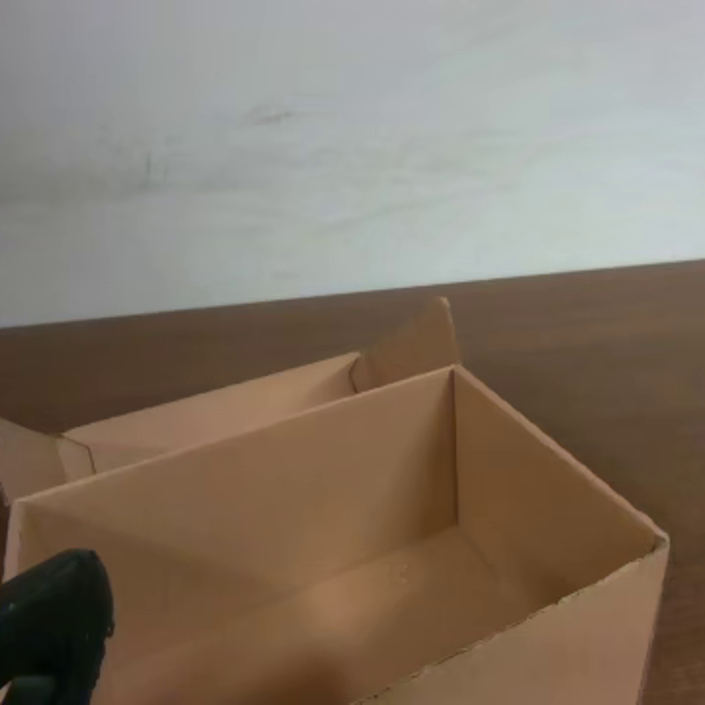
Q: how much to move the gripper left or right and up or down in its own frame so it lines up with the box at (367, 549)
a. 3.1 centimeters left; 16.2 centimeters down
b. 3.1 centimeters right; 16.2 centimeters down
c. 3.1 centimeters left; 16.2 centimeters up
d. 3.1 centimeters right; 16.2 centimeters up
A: a. 3.1 centimeters left; 16.2 centimeters down
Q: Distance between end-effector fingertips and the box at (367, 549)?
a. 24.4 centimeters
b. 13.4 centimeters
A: a. 24.4 centimeters
